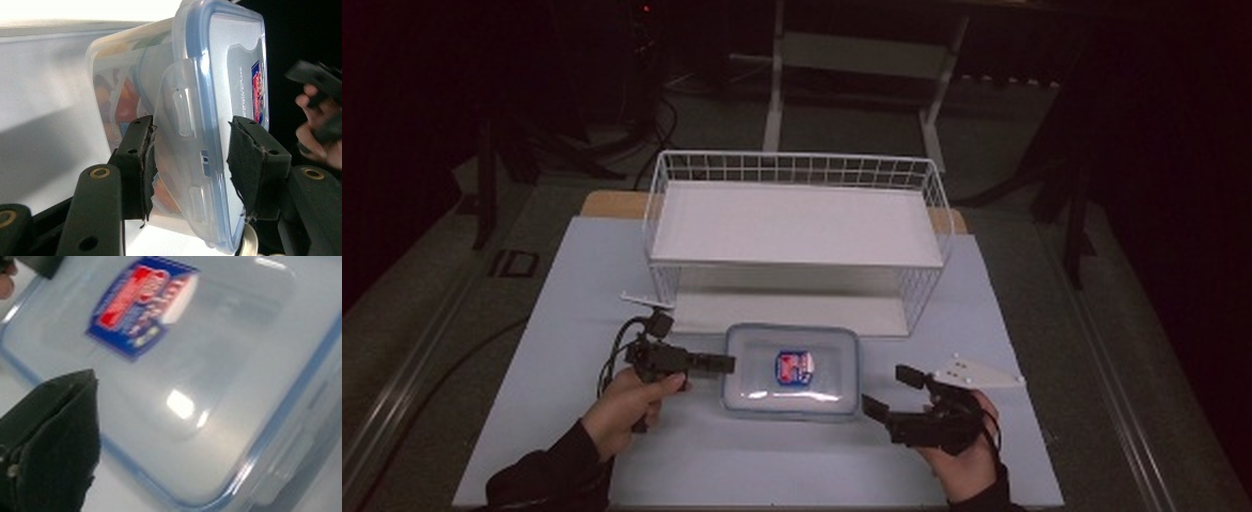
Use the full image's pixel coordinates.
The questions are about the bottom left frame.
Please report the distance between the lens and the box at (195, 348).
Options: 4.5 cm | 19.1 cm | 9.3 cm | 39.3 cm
19.1 cm
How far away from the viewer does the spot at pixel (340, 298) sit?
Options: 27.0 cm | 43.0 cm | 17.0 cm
17.0 cm
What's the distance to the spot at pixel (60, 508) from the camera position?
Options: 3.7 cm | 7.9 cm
7.9 cm
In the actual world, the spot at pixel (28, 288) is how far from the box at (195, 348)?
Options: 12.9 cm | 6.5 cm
12.9 cm
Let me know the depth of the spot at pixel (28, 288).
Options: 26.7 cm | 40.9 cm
26.7 cm
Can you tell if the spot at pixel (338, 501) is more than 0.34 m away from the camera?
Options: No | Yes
No
